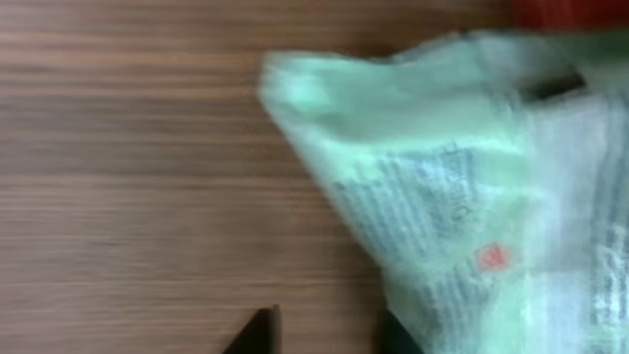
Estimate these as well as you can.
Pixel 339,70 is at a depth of 0.083 m.
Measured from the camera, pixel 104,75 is 0.100 m away.
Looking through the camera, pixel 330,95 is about 0.083 m away.
